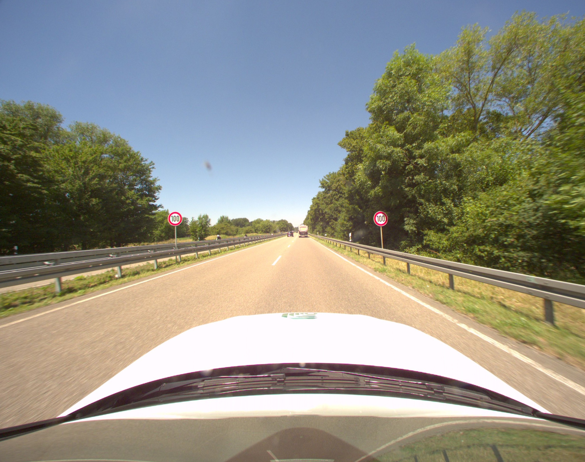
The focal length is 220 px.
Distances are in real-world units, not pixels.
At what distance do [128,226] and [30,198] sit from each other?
32.7 ft

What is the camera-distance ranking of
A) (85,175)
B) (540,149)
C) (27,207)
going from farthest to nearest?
(85,175) → (27,207) → (540,149)

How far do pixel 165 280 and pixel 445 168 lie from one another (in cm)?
1147

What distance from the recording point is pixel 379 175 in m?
11.7

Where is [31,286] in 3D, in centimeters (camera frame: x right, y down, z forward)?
(-751, 158, 620)

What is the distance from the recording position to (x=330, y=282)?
6513mm

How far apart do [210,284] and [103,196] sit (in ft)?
88.7

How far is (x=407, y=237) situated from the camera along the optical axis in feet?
41.0

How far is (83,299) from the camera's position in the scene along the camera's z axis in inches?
201

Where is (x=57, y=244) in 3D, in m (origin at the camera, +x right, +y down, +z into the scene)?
(-23.73, 1.49, 21.74)

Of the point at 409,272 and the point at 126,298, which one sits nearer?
the point at 126,298

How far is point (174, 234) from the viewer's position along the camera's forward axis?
78.9 meters

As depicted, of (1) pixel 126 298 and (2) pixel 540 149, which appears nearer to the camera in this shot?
(1) pixel 126 298

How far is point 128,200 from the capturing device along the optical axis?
27.0 m

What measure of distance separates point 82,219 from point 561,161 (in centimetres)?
3341

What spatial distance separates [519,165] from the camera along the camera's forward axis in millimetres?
5878

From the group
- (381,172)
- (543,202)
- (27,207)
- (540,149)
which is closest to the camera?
(543,202)

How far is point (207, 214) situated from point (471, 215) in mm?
48495

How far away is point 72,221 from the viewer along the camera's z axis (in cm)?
2183

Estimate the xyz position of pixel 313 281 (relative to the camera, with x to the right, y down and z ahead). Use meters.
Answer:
(0.51, 1.54, 6.58)

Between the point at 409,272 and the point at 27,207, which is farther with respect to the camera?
the point at 27,207

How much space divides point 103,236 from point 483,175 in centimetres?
3439

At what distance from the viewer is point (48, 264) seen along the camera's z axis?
6.05 meters
